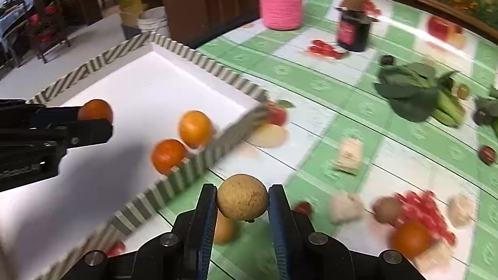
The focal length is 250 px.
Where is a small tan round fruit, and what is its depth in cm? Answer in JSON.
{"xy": [242, 198], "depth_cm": 10.7}
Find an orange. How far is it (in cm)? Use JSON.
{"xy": [169, 152], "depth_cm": 20.1}
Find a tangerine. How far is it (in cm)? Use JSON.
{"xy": [96, 108], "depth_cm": 17.2}
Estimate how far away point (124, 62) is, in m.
0.325
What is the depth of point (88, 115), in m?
0.168
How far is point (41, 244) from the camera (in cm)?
15.6
